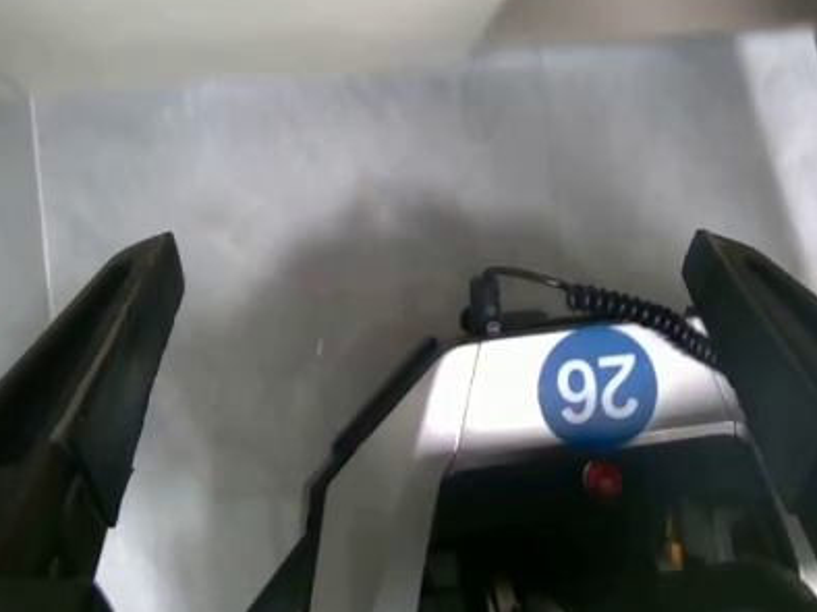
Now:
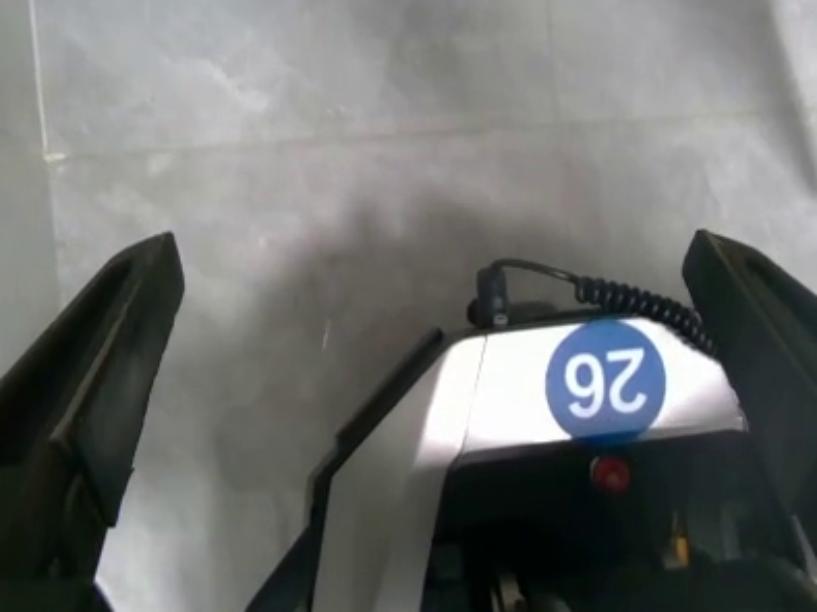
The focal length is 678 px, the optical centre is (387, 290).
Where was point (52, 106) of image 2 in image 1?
[38, 310]
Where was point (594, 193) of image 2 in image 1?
hidden
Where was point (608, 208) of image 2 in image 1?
hidden
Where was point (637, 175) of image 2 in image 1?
hidden
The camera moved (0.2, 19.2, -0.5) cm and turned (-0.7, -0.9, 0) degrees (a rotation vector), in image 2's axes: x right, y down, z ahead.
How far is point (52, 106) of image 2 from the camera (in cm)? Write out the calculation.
Match in image 1: (38, 310)
Lens distortion: small
Without the rotation = (38, 310) rotated by (0.7, 0.9, 0) degrees = (51, 302)
Disparity in y = 302 - 106 = 196 px
Pixels from centre = 302 - 290 = 12 px
Depth = (focal length * move down - pixels from centre * move ahead) / disparity = (678 * 19.2 - 12 * (-0.5)) / 196 = (13017.6 - (-6)) / 196 = 13023.6 / 196 = 66.4 cm
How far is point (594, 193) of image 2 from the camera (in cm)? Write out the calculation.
Match in image 1: hidden, so can't triangulate
Depth by eye ≈ 74.8 cm
